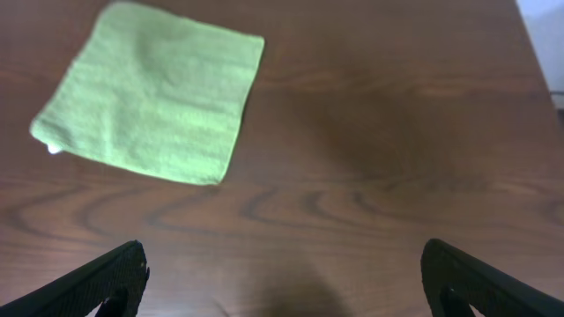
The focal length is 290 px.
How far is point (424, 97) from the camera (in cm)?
51.2
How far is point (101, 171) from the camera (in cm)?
42.8
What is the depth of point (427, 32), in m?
0.563
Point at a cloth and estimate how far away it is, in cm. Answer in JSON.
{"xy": [142, 113], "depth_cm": 46.1}
